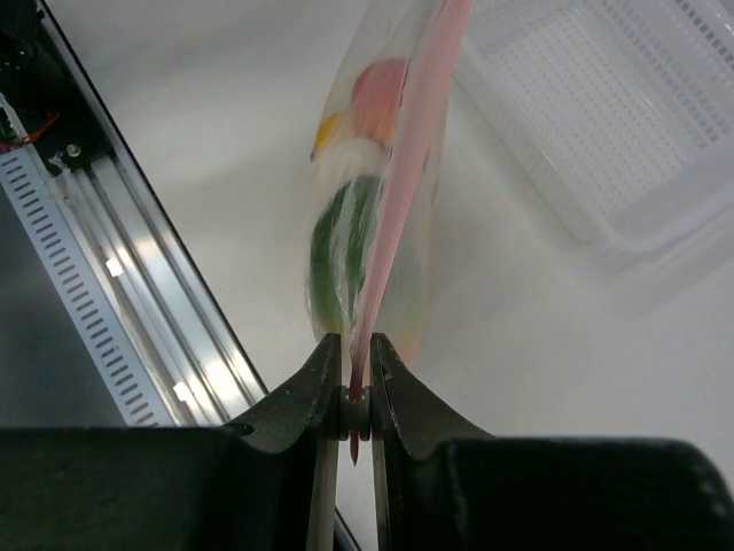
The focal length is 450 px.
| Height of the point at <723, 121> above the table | 3.8cm |
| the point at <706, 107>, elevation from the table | 2.9cm |
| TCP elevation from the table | 32.3cm |
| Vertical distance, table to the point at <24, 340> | 0.0cm |
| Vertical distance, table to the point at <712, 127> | 2.9cm |
